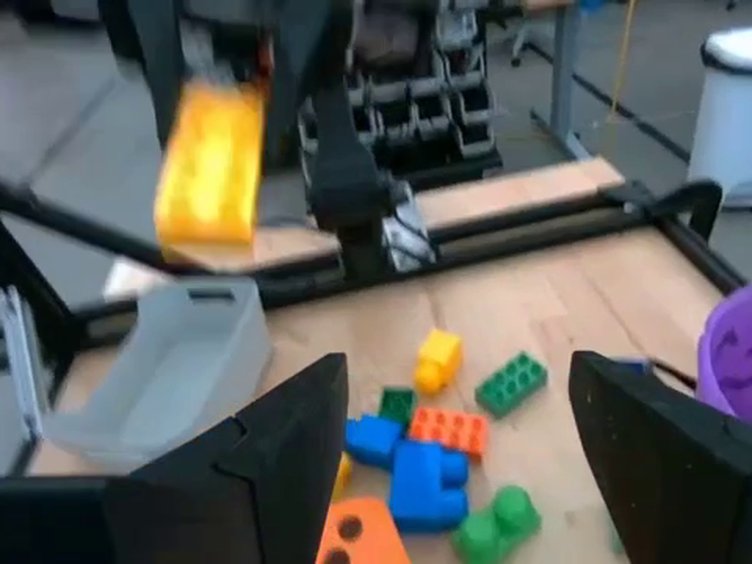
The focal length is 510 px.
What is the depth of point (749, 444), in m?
0.064
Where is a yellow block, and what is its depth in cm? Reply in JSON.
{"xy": [212, 166], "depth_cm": 17.1}
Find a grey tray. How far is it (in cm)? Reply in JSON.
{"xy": [180, 368], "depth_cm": 54.6}
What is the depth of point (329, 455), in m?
0.089
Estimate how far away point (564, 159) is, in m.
2.448
